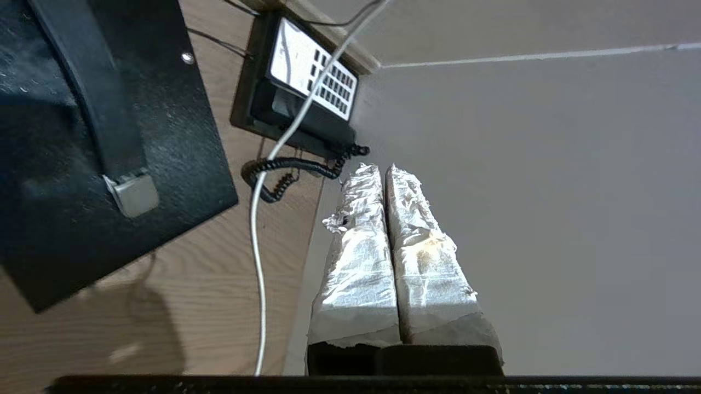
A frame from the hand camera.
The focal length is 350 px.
more remote of the spot at pixel (23, 282) and the spot at pixel (402, 159): the spot at pixel (402, 159)
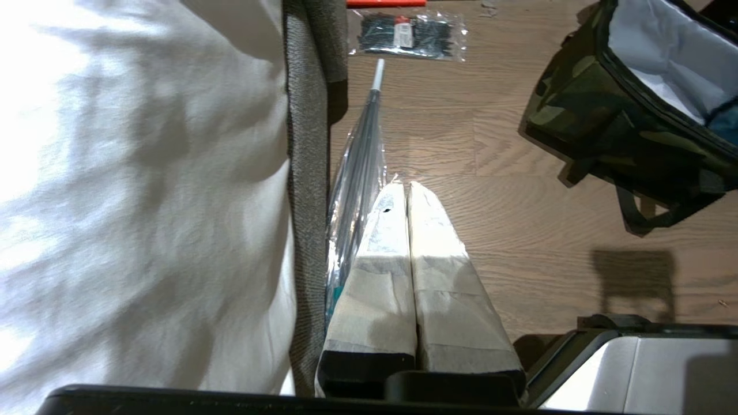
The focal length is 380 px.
more remote of the spot at pixel (430, 53) and the bag at pixel (605, 127): the spot at pixel (430, 53)
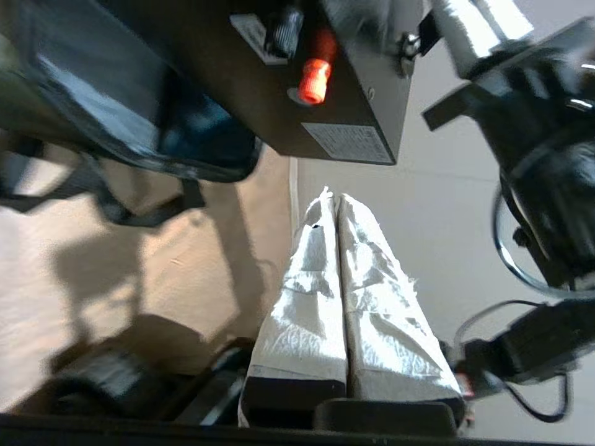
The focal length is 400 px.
more remote of the spot at pixel (140, 320) and the spot at pixel (185, 350): the spot at pixel (185, 350)
